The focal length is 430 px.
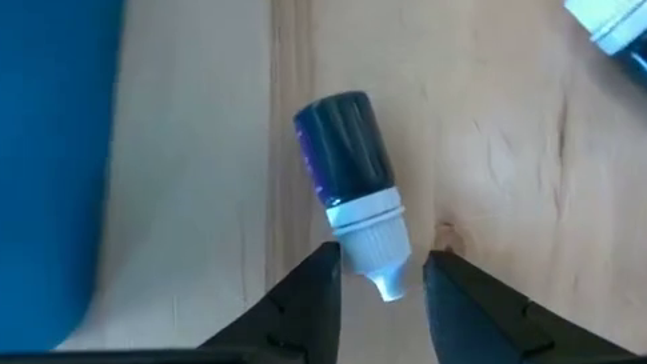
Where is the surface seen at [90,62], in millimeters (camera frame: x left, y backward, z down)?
(57, -109, -29)

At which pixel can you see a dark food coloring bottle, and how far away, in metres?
[346,159], 0.096 metres

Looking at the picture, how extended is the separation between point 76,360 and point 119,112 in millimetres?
100

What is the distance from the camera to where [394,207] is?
0.321 ft

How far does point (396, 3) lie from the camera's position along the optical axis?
113mm

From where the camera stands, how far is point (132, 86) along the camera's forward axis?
122 millimetres

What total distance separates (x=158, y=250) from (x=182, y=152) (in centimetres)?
2.7

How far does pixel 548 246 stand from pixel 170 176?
0.10 meters

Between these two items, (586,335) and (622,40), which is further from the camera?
(622,40)

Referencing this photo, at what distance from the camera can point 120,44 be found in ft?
0.40

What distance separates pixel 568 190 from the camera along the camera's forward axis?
0.10 m

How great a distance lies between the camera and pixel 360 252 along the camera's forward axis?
9.8cm

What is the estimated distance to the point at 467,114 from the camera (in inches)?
4.31

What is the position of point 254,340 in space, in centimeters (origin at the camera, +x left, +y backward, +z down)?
(1.0, -6.0, 2.2)

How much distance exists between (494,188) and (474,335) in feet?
0.15

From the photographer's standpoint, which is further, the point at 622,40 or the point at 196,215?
the point at 196,215

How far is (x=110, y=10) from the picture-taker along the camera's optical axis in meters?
0.12
